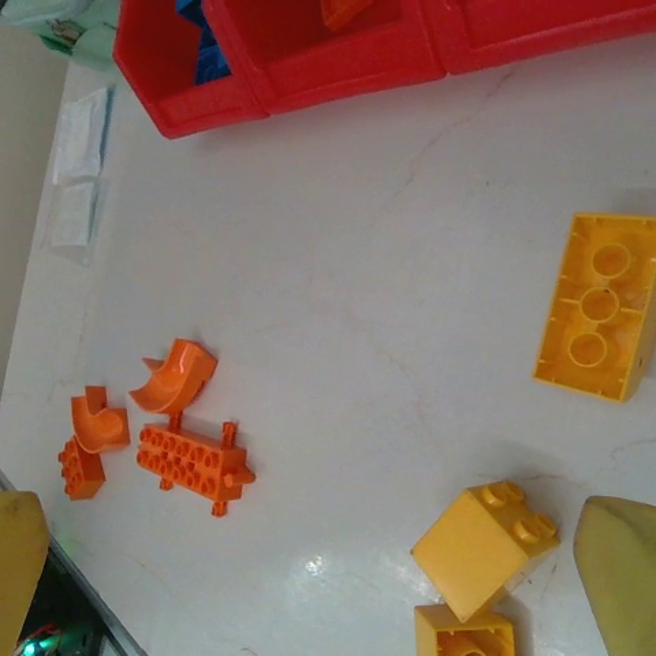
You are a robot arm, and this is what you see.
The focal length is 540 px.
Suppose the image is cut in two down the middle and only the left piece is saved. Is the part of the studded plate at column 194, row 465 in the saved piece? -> Yes.
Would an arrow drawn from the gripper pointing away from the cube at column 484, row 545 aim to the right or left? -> Left.
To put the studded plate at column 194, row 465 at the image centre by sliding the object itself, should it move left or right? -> Right.
